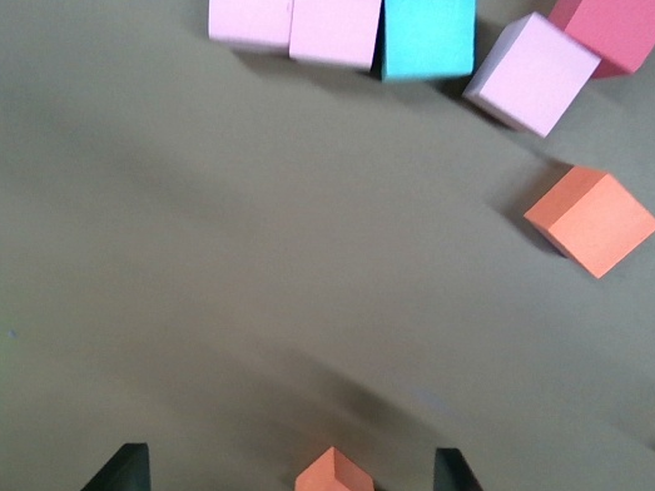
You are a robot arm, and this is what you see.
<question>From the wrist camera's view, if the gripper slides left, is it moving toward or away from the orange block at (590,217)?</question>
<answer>Away from.</answer>
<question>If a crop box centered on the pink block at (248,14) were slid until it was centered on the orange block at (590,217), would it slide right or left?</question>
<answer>Right.</answer>
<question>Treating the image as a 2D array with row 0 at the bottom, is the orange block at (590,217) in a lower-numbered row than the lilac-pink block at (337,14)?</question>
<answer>Yes.</answer>
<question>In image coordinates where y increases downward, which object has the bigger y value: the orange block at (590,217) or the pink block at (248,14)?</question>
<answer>The orange block.</answer>
